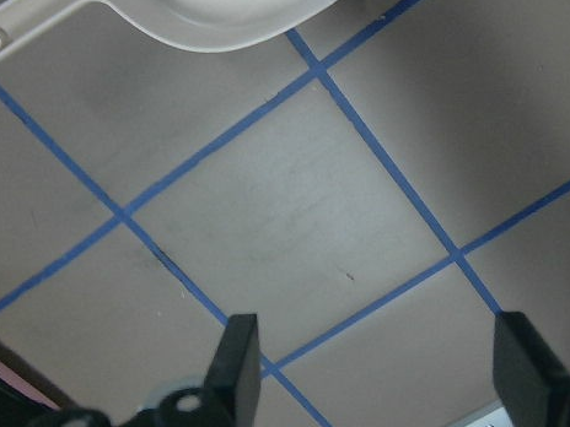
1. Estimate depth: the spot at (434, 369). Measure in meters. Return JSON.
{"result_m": 0.628}
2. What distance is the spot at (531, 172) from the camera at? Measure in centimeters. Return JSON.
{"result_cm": 52.7}
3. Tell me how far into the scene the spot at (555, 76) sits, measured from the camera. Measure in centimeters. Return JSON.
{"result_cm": 48.9}
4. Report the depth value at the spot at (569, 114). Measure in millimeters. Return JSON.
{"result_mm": 503}
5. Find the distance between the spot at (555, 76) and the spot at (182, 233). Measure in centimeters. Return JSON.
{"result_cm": 38.0}
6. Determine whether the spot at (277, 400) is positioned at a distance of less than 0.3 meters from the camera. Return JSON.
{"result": false}
